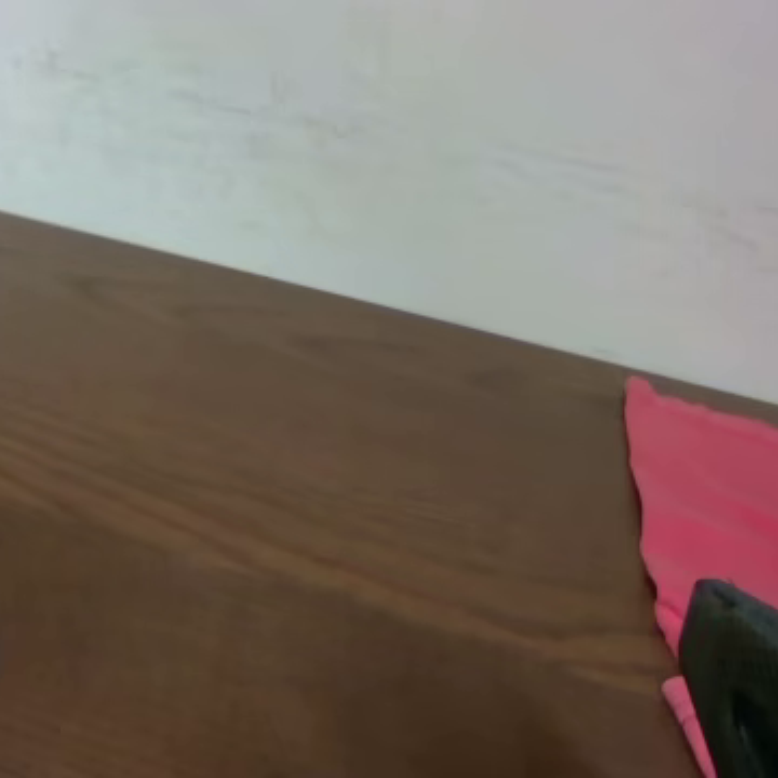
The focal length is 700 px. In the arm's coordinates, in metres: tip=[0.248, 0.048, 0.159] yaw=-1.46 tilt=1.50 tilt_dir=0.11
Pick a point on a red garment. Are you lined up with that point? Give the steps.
Red garment: pixel (748, 519)
Going straight down, the gripper lands: below the picture
Gap right in the picture ~ 0.267 m
Gap up in the picture ~ 0.261 m
Picture right, in the arm's axes = (cos(yaw), sin(yaw)) = (cos(-1.46), sin(-1.46)) = (0.111, -0.994)
Picture up, in the arm's axes = (-sin(yaw), cos(yaw)) = (0.994, 0.111)
Move = gap right * picture right + gap up * picture up = 0.267 * (0.111, -0.994) + 0.261 * (0.994, 0.111) = (0.289, -0.236) m
Target = tip + move = (0.248, 0.048) + (0.289, -0.236) = (0.537, -0.188) m
Distance to move = sqrt(0.289**2 + (-0.236)**2) = 0.373 m
Lined up (within 0.02 m)? 0.373 >= 0.02, so no
